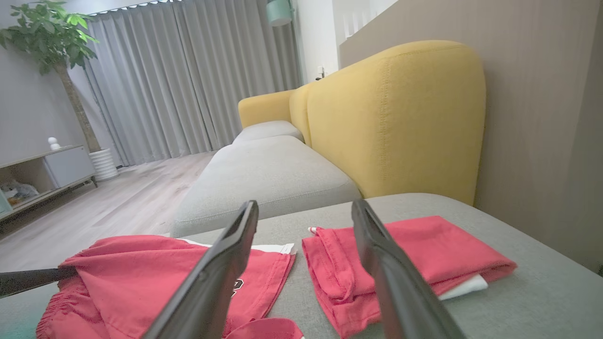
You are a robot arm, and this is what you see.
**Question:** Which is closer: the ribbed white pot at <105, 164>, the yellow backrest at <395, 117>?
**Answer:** yellow backrest

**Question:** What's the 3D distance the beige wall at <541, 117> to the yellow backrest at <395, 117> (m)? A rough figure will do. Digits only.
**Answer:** 0.3

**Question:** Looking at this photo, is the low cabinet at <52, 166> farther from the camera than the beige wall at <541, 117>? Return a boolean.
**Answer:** True

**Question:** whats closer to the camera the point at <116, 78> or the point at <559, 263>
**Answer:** point at <559, 263>

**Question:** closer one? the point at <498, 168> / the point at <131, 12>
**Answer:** point at <498, 168>

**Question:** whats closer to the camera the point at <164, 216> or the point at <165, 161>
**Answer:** point at <164, 216>

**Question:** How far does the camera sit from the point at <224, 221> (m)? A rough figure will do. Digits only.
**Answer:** 0.6

